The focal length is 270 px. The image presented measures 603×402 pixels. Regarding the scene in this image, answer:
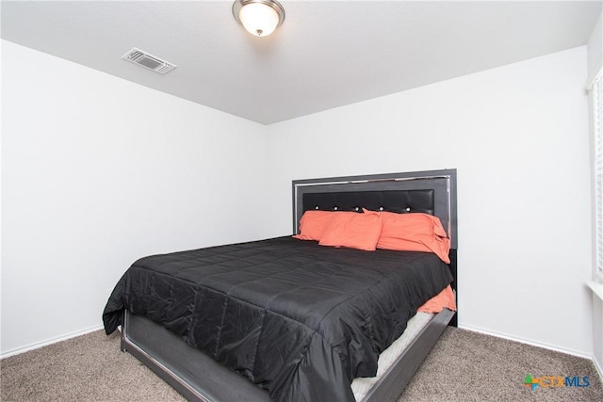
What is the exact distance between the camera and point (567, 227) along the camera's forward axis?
6.89 feet

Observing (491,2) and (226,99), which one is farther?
(226,99)

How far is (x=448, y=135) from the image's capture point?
2.65 m

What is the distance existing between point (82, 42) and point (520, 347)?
412cm

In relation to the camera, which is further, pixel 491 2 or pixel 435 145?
pixel 435 145

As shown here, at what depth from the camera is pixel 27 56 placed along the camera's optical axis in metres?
2.15

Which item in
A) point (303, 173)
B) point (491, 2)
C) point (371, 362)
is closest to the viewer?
point (371, 362)

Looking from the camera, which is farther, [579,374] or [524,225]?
[524,225]

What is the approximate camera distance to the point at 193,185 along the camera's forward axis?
328cm

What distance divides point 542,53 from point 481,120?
24.0 inches

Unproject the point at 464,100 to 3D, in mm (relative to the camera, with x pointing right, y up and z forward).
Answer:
(1529, 943, 2570)

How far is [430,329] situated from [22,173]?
324cm

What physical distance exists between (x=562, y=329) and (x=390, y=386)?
1.72 m

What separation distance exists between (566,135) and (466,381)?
197cm

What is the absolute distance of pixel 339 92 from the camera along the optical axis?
2994 millimetres

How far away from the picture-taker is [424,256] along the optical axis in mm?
2207

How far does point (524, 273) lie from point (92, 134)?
394 centimetres

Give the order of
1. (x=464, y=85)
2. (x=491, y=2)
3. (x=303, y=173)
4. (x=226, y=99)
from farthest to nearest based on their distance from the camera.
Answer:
(x=303, y=173)
(x=226, y=99)
(x=464, y=85)
(x=491, y=2)

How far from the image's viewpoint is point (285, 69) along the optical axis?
8.11 ft

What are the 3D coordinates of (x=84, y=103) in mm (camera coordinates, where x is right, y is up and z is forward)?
(-1933, 872, 2445)

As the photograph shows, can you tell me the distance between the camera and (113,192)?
2615 mm

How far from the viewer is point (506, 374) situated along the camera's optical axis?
5.92 feet

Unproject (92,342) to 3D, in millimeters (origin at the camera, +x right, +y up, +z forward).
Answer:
(-1702, -1152, 2240)
